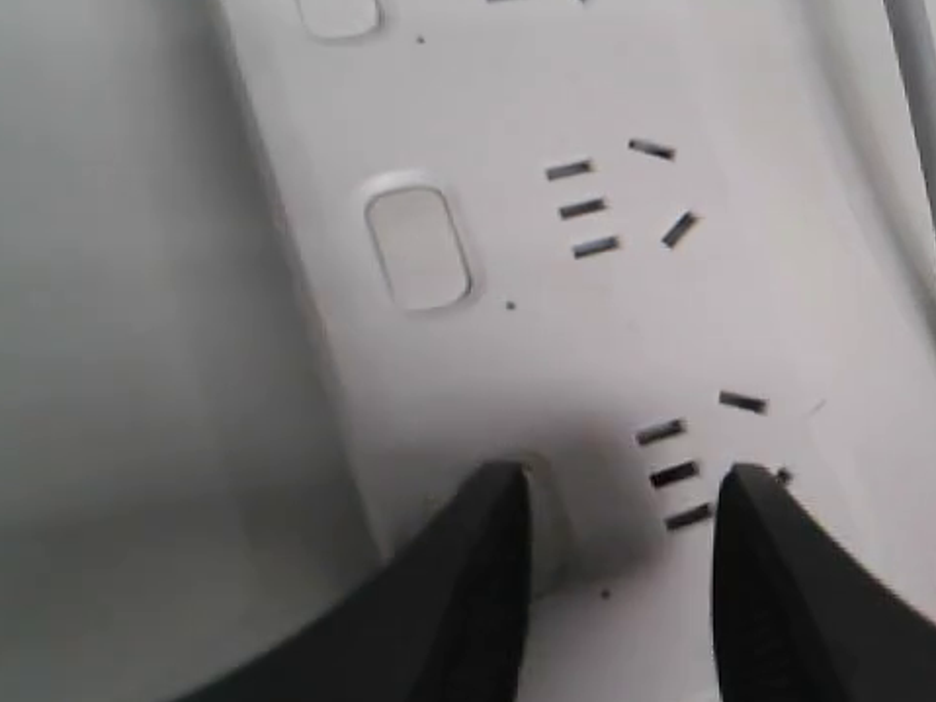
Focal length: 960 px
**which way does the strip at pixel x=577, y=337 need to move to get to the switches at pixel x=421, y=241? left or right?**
Left

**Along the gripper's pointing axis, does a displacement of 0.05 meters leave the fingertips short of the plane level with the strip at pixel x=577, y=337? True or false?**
False

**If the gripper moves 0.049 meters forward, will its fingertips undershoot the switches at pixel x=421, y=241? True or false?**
False

